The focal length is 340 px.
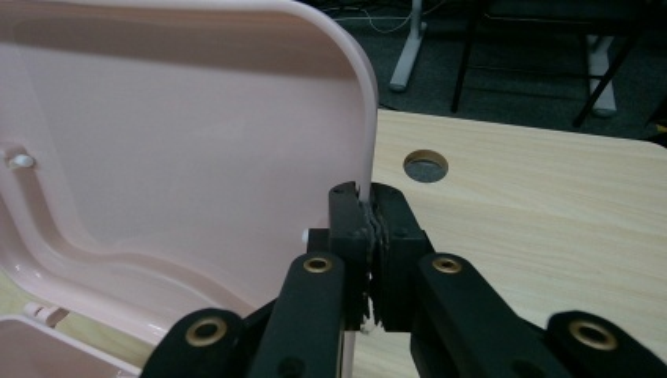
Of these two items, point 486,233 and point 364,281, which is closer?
point 364,281

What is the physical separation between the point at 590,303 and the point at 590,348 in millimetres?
295

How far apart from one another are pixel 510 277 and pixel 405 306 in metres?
0.27

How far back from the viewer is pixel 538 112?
4.180ft

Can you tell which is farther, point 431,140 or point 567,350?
point 431,140

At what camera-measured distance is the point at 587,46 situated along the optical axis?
4.725 ft

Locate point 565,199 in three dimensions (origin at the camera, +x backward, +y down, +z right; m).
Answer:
(-0.339, 0.011, 0.232)

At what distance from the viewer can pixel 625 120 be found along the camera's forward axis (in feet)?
3.95

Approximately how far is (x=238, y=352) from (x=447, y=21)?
195.5 cm

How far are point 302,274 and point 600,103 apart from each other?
5.035ft

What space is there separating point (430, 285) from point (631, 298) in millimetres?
321

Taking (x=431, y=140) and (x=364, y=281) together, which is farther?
(x=431, y=140)

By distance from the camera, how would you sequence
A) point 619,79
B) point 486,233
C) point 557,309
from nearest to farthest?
point 557,309 → point 486,233 → point 619,79

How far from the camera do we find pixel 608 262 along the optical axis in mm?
298

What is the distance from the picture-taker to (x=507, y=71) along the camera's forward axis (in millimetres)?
1436

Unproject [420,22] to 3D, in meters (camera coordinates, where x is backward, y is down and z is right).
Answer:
(-1.540, -0.749, 0.398)

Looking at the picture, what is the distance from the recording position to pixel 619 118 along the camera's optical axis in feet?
3.97

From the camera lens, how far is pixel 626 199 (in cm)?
33.1

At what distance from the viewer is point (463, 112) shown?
1323 mm

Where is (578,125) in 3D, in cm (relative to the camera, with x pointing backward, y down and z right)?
(-120.5, -22.5, 87.1)

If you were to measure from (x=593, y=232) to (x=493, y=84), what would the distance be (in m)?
1.25

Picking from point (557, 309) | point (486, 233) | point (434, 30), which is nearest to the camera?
point (557, 309)

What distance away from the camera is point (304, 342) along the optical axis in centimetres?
5.2
